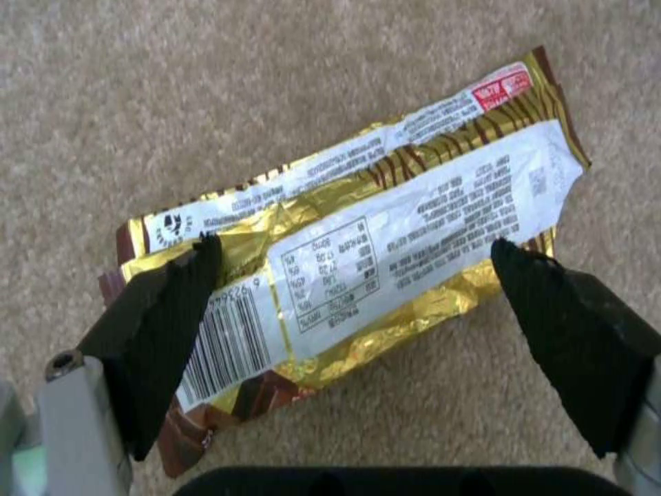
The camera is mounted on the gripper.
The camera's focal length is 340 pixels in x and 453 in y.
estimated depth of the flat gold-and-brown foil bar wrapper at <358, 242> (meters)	0.123
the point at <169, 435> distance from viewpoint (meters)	0.117
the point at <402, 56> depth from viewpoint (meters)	0.161
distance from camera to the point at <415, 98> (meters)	0.158
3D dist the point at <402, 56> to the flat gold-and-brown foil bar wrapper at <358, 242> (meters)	0.080
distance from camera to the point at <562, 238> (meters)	0.154
